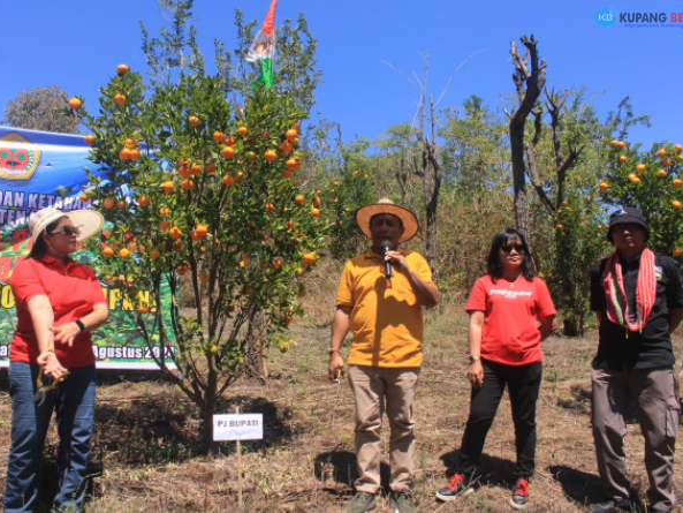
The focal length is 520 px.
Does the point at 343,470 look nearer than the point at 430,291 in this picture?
No

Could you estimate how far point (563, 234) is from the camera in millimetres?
9576

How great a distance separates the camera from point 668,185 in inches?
186

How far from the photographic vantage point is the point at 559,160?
30.4 ft

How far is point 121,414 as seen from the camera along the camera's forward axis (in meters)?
4.53

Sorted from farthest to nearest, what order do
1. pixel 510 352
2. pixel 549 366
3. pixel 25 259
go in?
1. pixel 549 366
2. pixel 510 352
3. pixel 25 259

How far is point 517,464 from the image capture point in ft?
11.1

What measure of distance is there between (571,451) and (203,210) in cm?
337

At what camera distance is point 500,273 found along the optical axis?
3527 mm

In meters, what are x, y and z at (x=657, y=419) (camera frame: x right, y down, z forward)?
(1.85, 0.95, 3.13)

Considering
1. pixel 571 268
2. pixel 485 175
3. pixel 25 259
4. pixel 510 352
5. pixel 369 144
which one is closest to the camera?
pixel 25 259

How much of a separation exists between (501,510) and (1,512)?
115 inches

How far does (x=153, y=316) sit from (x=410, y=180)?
904cm

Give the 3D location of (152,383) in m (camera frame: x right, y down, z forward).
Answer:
(-2.06, 1.38, 5.67)

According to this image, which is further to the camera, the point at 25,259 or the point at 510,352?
the point at 510,352

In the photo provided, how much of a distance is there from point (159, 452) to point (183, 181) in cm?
201

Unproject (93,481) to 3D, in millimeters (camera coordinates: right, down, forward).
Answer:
(-1568, 1421, 3272)

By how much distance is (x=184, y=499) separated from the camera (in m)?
3.10

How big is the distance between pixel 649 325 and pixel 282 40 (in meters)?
16.4

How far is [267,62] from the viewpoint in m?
4.15

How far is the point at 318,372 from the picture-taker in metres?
6.29

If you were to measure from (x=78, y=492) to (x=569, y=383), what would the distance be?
5303 mm
